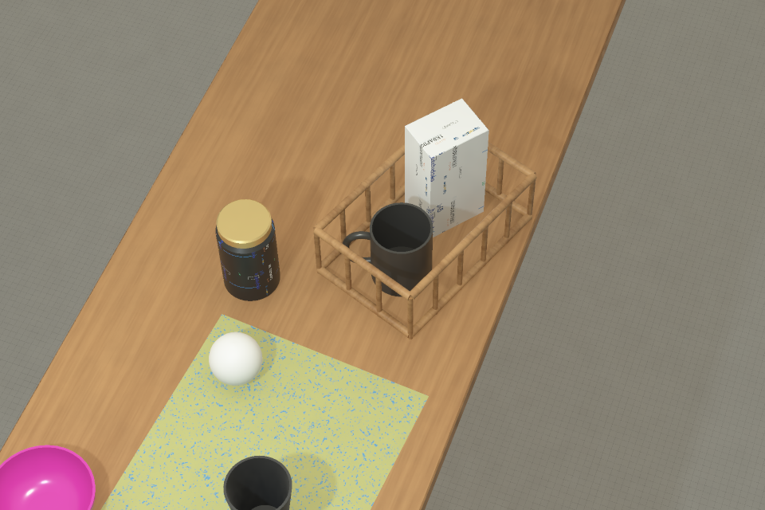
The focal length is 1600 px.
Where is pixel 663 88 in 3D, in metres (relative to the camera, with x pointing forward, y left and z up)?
(3.330, -0.586, 0.346)

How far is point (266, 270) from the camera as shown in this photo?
203.0cm

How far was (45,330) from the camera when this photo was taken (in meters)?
3.01

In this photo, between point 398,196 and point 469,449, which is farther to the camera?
point 469,449

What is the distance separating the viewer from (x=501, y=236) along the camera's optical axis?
2133 mm

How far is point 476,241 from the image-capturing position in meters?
2.13

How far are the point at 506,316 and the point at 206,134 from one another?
3.131ft

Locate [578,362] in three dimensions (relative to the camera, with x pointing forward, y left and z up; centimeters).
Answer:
(295.3, -36.2, -20.0)

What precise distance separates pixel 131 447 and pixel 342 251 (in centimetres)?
35.5

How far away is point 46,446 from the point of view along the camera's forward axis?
1.91m

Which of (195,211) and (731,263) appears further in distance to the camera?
(731,263)

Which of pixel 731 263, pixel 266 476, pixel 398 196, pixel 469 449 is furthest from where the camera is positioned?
pixel 731 263

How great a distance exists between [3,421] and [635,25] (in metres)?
1.56

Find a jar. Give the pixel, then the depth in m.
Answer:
(248,249), 1.983 m

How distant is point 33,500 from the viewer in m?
1.92

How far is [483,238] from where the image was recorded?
2054mm

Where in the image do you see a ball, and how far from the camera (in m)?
(235,358), 1.956 m

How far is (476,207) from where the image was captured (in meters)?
2.14

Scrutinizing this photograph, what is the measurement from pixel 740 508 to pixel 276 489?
1.19 meters
